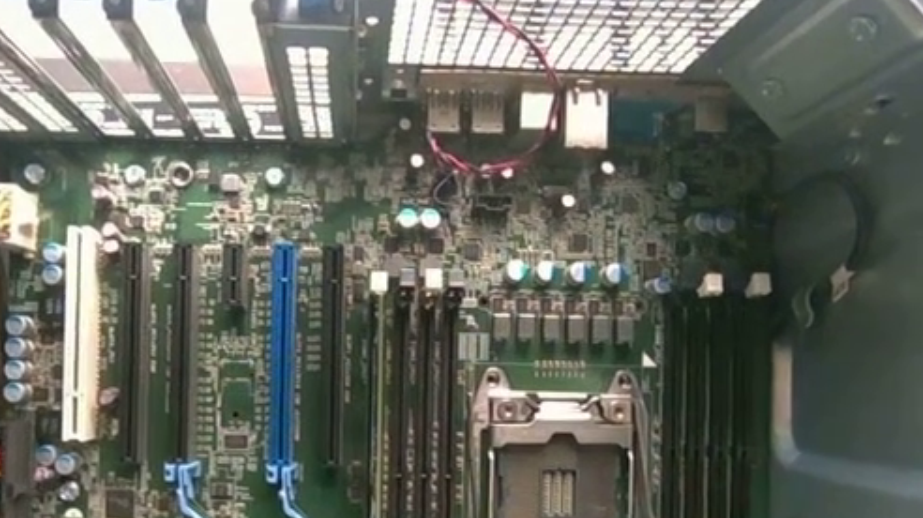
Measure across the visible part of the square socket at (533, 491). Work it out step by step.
Actual span ≈ 7.1 cm
Endpoints: (468, 491), (636, 491)
Span in pixels = 636 - 468 = 168 px
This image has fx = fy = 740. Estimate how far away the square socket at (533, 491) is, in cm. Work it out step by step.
Distance from the camera = focal length · actual span / span in pixels = 740 · 7.1 / 168 = 31.3 cm
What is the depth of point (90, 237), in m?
0.30
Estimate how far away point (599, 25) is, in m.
0.24
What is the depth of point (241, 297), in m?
0.30
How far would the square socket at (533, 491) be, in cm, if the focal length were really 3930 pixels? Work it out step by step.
Distance from the camera = focal length · actual span / span in pixels = 3930 · 7.1 / 168 = 166.1 cm
